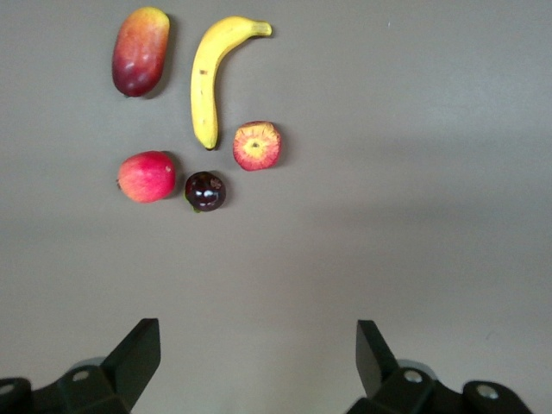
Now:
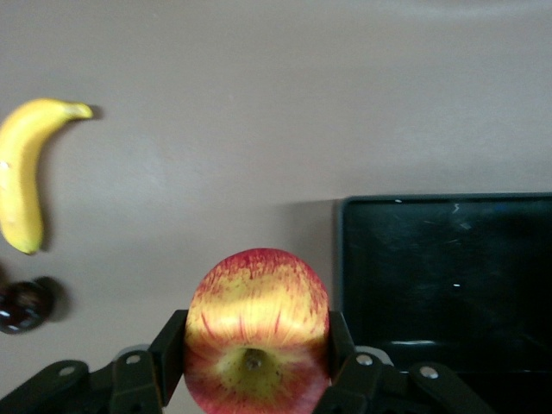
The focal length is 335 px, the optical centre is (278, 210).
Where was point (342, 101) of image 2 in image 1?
[482, 33]
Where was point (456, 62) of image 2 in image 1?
out of view
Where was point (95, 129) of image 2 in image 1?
[267, 46]
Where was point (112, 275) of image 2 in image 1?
[269, 172]
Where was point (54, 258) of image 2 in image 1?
[223, 155]
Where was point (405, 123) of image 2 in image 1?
[533, 56]
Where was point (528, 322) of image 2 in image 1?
out of view
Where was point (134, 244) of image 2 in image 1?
[291, 147]
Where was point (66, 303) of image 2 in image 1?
[231, 191]
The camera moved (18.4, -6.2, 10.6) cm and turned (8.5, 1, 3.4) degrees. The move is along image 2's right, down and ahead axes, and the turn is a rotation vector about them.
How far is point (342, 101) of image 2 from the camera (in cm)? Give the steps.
Same point in image 1: (482, 33)
Lens distortion: small
Without the rotation = (482, 33) rotated by (-8.5, -1, -3.4) degrees = (453, 83)
Parallax in x = 453 - 342 = 111 px
Pixels from centre = 453 - 278 = 175 px
Depth = (focal length · move right - pixels from centre · move ahead) / parallax = (335 · 18.4 - 175 · 10.6) / 111 = (6164 - 1855) / 111 = 4309 / 111 = 38.8 cm
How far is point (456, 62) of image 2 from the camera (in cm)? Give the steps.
Same point in image 1: out of view, so can't triangulate
Depth by eye ≈ 37.8 cm
